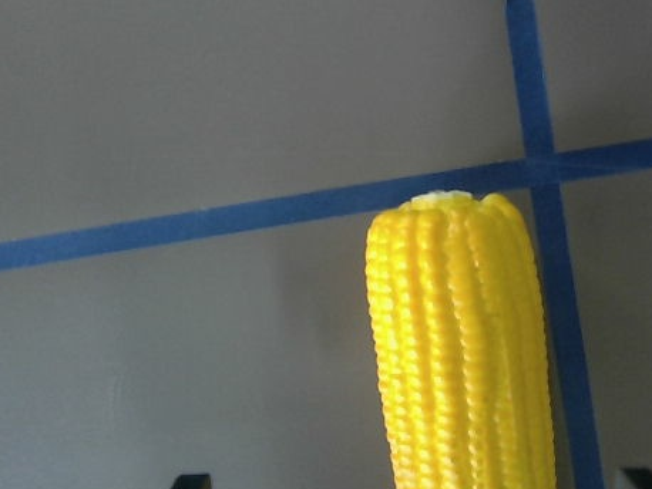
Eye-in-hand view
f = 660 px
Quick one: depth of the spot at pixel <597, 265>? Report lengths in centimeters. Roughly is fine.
22
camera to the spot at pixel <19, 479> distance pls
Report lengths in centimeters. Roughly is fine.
24
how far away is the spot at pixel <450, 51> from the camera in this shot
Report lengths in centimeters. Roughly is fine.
22
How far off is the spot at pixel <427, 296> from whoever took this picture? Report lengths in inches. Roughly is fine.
7
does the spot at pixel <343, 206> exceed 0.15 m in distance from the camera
yes
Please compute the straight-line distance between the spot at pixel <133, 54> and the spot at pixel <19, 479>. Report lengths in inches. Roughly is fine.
6
